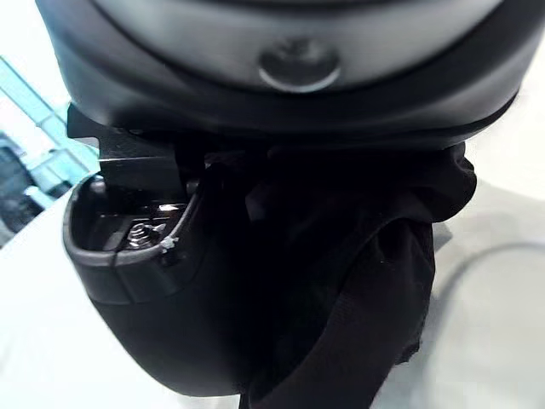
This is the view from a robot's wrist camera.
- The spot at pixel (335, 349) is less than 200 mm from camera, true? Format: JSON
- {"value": true}
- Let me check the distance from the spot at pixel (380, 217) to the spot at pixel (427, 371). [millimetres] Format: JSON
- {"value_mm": 80}
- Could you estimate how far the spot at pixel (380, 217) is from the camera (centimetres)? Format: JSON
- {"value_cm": 7.8}
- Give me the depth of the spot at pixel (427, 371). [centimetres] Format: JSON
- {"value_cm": 10.9}
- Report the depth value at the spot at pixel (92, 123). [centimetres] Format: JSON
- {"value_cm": 6.4}
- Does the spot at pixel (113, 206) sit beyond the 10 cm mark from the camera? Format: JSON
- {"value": false}
